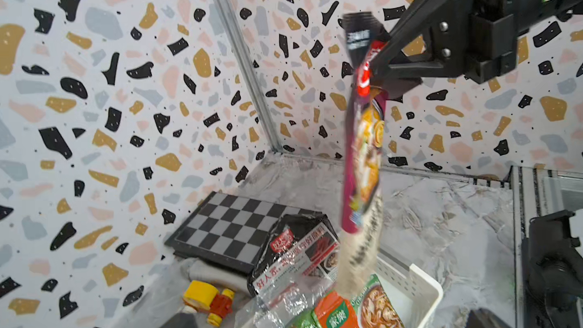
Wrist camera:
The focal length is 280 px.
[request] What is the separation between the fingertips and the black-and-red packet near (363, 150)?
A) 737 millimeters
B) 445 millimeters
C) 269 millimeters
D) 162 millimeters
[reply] D
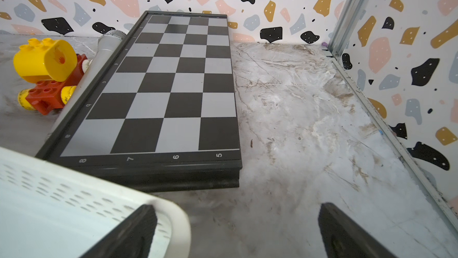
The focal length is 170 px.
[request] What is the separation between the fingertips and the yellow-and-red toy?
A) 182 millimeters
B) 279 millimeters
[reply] B
